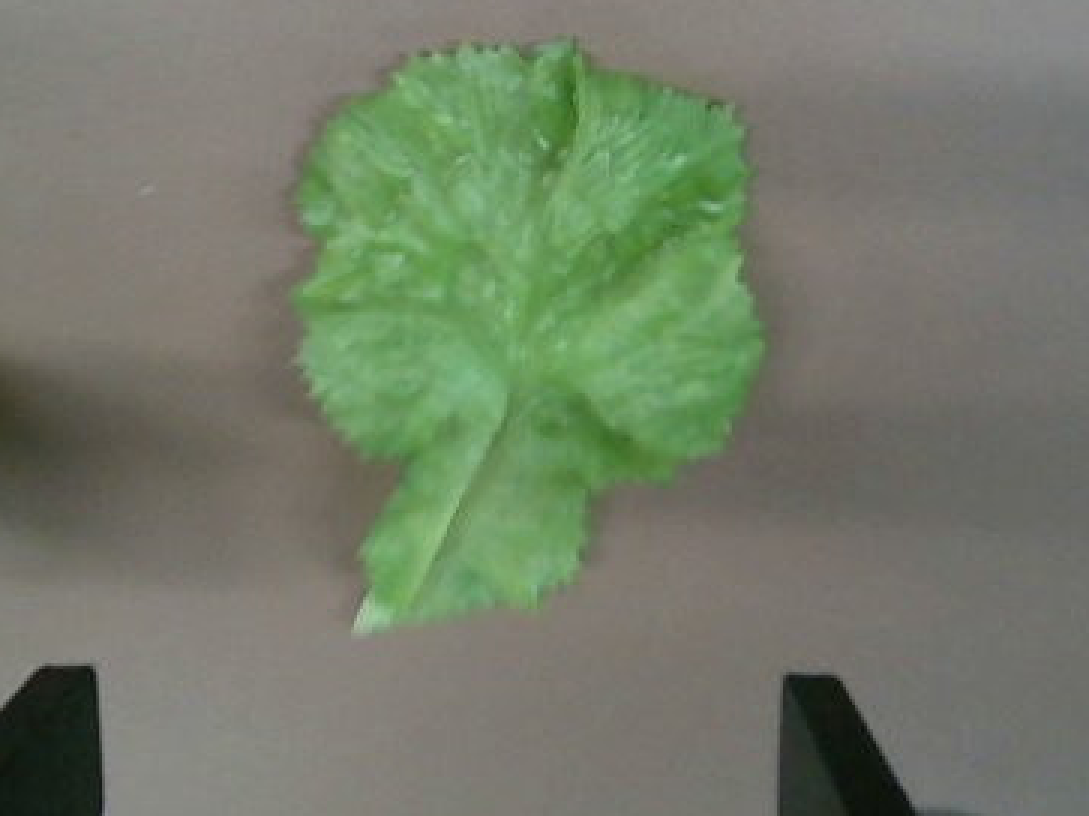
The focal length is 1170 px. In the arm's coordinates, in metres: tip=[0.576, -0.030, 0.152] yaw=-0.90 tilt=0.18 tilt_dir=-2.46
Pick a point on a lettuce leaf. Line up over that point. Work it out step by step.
Lettuce leaf: at (523, 301)
Spot straight below the gripper: (474, 371)
Error right in the picture: about 0.012 m
Error up in the picture: about 0.017 m
Picture right, in the arm's axes = (cos(yaw), sin(yaw)) = (cos(-0.90), sin(-0.90)) = (0.622, -0.783)
Picture up, in the arm's axes = (-sin(yaw), cos(yaw)) = (0.783, 0.622)
Move = error right * picture right + error up * picture up = 0.012 * (0.622, -0.783) + 0.017 * (0.783, 0.622) = (0.021, 0.001) m
New position = tip + move = (0.576, -0.030) + (0.021, 0.001) = (0.597, -0.029) m
Length of the move = sqrt(0.021^2 + 0.001^2) = 0.021 m
Already lined up (within 0.02 m)? 0.021 >= 0.02, so no
